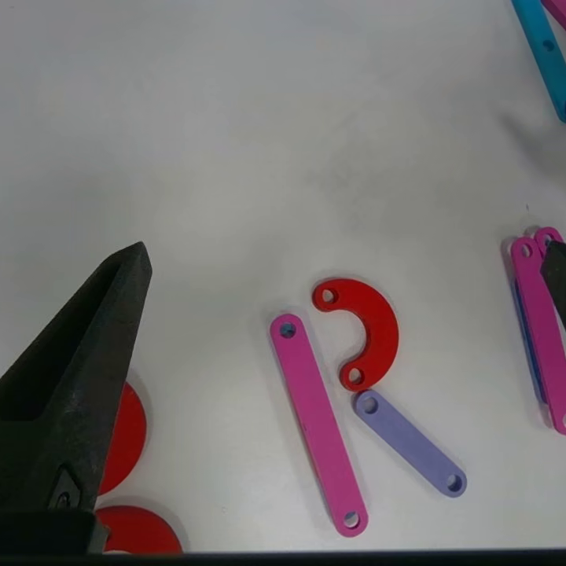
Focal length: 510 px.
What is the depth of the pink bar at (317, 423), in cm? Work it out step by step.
Real size: about 13.2 cm
Endpoints: (281, 315), (355, 536)
Size in the image = sqrt((355 - 281)^2 + (536 - 315)^2) = 233 px
Depth = focal length * real size / size in the image = 510 * 13.2 / 233 = 28.9 cm
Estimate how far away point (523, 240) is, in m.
0.336
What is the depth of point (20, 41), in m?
0.300
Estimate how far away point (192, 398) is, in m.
0.286
